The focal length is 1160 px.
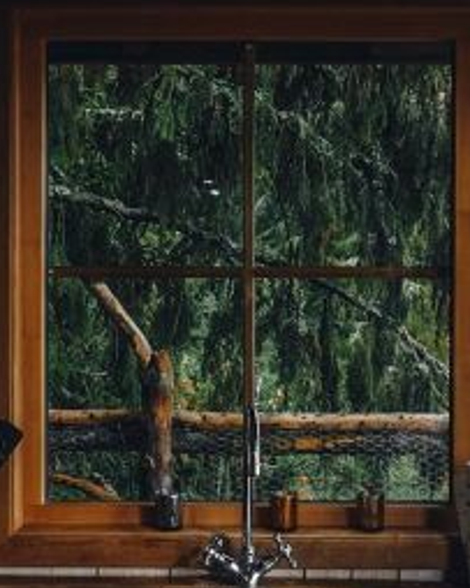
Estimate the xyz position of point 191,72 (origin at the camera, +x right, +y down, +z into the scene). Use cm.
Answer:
(-10, -49, 262)

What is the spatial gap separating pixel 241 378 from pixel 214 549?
39 cm

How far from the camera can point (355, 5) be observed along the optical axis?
2534 mm

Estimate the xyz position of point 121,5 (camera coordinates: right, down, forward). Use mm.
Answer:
(-242, -616, 2567)

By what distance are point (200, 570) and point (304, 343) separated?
1.81 ft

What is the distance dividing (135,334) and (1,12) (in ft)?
2.46

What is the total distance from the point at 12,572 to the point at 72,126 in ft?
3.27

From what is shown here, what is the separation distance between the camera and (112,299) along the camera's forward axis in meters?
2.65

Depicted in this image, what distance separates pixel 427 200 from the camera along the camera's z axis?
260 centimetres

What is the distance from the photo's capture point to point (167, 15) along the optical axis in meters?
2.58

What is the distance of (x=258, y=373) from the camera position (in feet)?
8.54

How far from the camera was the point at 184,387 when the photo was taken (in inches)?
104

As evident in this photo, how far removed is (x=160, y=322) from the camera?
263 centimetres

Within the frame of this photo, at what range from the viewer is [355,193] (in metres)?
2.61

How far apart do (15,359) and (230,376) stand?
0.48 meters

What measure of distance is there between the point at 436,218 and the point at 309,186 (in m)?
0.29

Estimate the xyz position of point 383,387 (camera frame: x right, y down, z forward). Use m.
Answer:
(0.33, 0.21, 2.60)

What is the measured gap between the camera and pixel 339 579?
2478 millimetres
